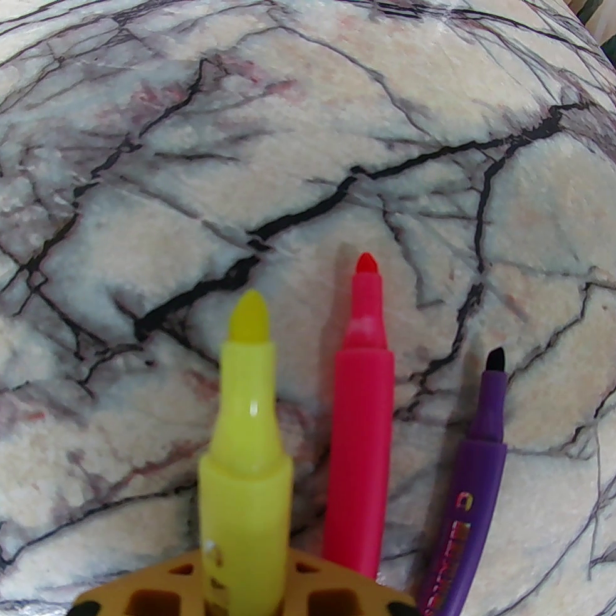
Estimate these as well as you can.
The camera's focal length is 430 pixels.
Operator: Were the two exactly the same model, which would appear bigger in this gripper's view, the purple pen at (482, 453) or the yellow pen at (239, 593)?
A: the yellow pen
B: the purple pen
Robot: A
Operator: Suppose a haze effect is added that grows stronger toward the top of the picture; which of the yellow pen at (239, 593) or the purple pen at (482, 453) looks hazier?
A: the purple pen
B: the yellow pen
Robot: A
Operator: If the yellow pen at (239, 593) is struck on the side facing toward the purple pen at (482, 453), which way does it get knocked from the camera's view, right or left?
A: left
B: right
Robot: A
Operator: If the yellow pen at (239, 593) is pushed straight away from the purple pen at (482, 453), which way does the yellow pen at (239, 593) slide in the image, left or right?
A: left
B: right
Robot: A
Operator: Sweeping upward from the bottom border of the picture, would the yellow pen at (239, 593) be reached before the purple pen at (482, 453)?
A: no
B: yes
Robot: B
